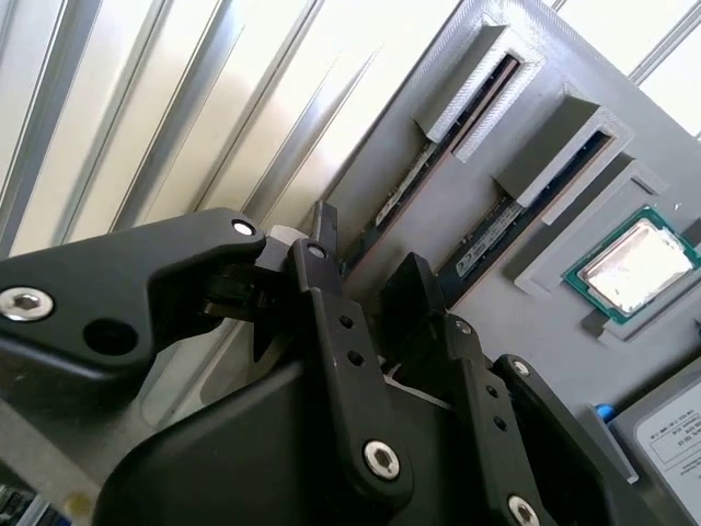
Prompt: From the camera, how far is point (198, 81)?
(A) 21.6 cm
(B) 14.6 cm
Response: B

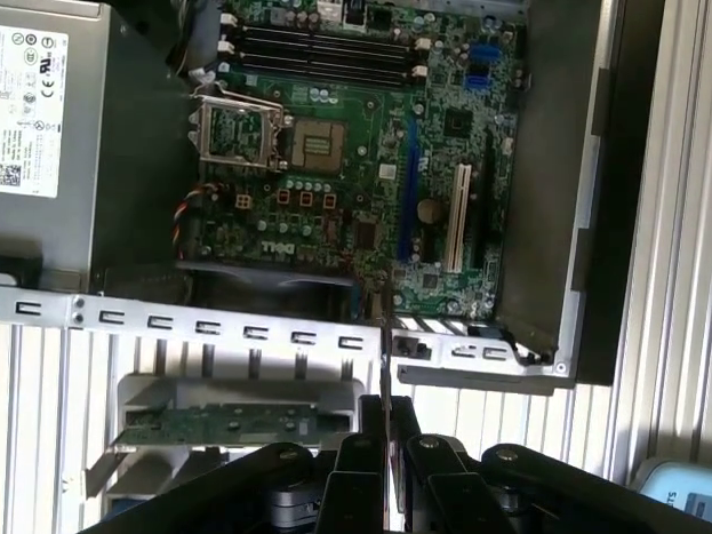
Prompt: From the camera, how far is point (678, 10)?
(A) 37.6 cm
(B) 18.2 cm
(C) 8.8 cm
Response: A

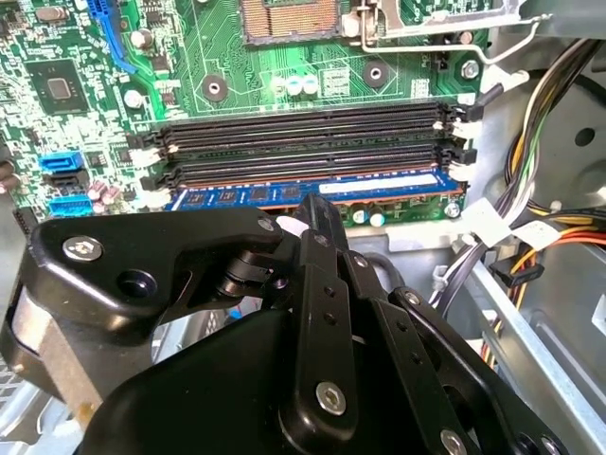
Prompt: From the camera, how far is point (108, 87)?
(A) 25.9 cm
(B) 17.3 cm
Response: B

